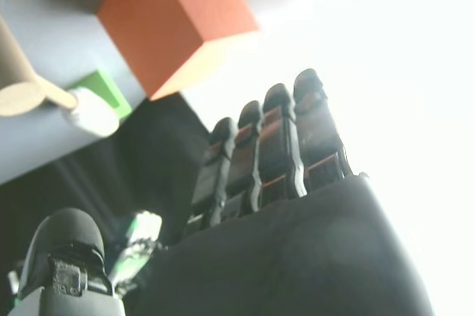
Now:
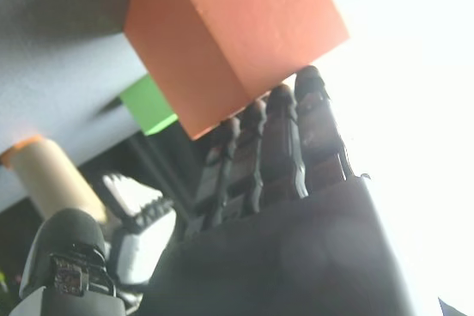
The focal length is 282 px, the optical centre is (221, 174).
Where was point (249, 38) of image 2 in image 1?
[201, 6]
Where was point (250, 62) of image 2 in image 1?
[202, 19]
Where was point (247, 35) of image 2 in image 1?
[200, 4]
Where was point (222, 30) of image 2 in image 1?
out of view
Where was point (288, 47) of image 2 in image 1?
[224, 19]
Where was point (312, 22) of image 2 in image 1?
[237, 10]
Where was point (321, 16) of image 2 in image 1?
[242, 9]
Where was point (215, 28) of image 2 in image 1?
out of view
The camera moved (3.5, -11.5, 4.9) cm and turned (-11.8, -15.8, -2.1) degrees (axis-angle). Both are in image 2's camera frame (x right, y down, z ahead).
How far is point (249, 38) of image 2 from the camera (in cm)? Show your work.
Same point in image 1: (201, 6)
Lens distortion: small
Without the rotation = (201, 6) rotated by (11.8, 15.8, 2.1) degrees = (292, -90)
Shift in y = -90 - 38 = -128 px
Pixels from centre = -90 - 174 = -264 px
Depth = (focal length × move down - pixels from centre × move ahead) / shift = (282 × (-11.5) - (-264) × 4.9) / (-128) = (-3243 - (-1293.6)) / (-128) = -1949.4 / (-128) = 15.2 cm
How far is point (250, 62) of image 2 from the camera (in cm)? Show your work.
Same point in image 1: (202, 19)
Lens distortion: small
Without the rotation = (202, 19) rotated by (11.8, 15.8, 2.1) degrees = (292, -72)
Shift in y = -72 - 62 = -134 px
Pixels from centre = -72 - 174 = -246 px
Depth = (focal length × move down - pixels from centre × move ahead) / shift = (282 × (-11.5) - (-246) × 4.9) / (-134) = (-3243 - (-1205.4)) / (-134) = -2037.6 / (-134) = 15.2 cm
